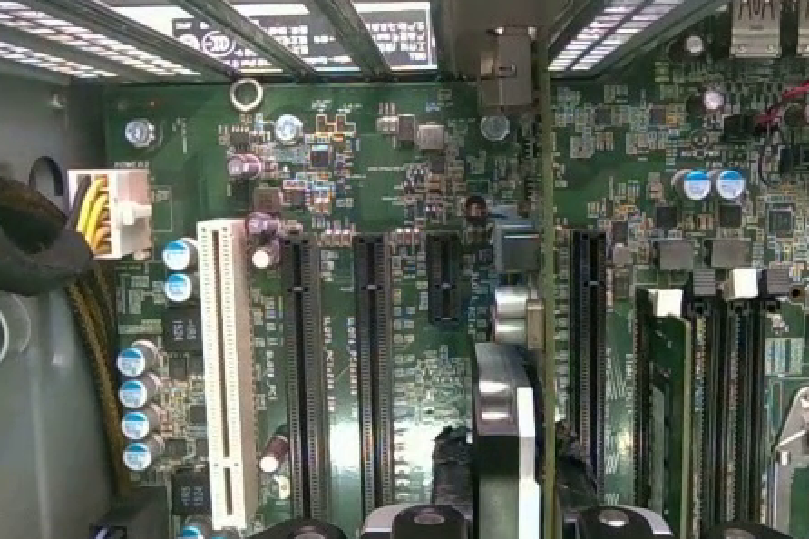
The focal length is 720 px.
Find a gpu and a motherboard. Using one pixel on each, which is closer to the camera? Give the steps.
Gpu: pixel (508, 487), depth ~ 12.9 cm
Motherboard: pixel (385, 269), depth ~ 20.6 cm
Depths: 12.9 < 20.6
Closer to the camera: gpu
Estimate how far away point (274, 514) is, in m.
0.210
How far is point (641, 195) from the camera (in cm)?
20.6
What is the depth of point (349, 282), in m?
0.206
